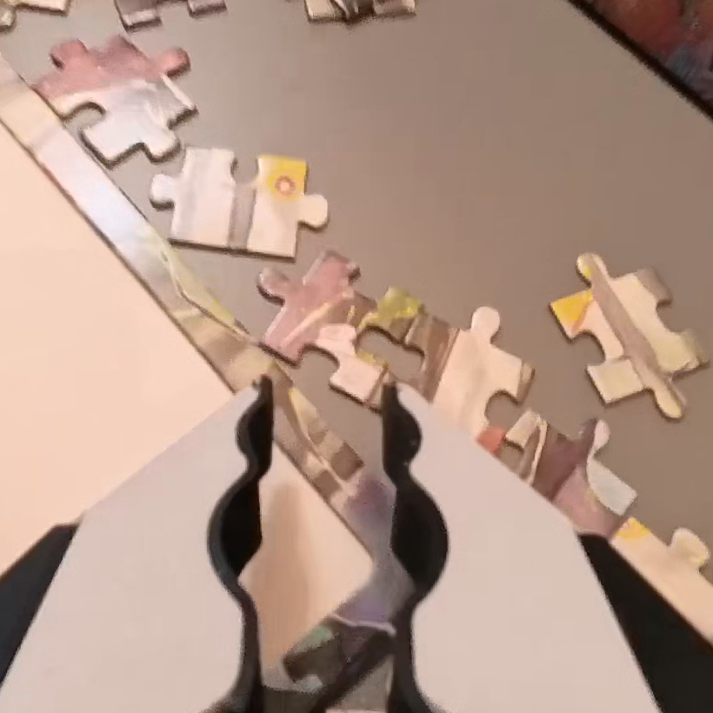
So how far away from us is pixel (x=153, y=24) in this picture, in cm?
about 22.2 centimetres
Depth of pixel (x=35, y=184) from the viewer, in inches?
about 7.6 inches
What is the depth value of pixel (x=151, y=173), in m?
about 0.199 metres
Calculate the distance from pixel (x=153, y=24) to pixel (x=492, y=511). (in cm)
about 19.0 centimetres
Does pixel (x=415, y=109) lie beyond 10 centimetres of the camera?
yep
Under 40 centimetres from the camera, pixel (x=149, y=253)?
yep
